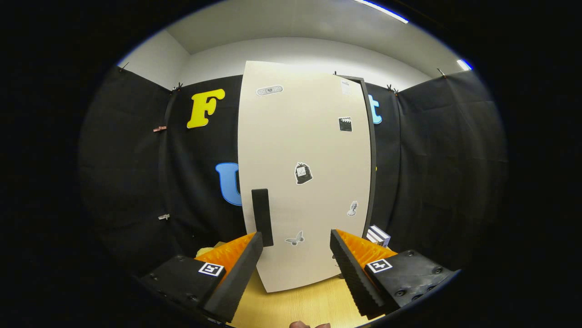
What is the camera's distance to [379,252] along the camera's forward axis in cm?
8.2

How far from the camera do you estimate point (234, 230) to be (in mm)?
802

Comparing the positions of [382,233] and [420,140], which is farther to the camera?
[420,140]

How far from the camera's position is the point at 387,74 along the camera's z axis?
2.864ft

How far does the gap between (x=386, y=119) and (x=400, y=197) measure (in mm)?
715

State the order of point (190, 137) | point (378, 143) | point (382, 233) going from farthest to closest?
point (378, 143) → point (190, 137) → point (382, 233)

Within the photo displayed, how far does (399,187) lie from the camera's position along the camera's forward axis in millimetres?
976

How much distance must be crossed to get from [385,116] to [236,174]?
3.740 feet

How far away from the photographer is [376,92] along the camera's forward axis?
90.3cm

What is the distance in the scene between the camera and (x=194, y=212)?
2.481ft

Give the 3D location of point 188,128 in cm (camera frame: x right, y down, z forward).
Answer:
(-66.6, -29.6, 72.8)

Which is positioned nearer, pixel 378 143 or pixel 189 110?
pixel 189 110

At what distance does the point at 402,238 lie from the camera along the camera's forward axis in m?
0.868

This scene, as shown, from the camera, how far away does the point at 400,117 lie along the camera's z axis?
0.911m

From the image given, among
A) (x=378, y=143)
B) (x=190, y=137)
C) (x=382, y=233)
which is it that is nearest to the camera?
(x=382, y=233)

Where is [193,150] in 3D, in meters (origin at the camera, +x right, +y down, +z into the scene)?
(-0.603, -0.136, 0.740)

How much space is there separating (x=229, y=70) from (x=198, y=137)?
1.999ft

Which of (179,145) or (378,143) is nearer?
(179,145)

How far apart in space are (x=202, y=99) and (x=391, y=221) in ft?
5.855

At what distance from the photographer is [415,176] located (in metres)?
0.826

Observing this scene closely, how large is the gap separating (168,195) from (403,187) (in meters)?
1.694

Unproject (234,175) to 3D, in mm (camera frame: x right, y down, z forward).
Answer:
(-327, 32, 762)

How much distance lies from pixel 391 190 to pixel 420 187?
260 mm
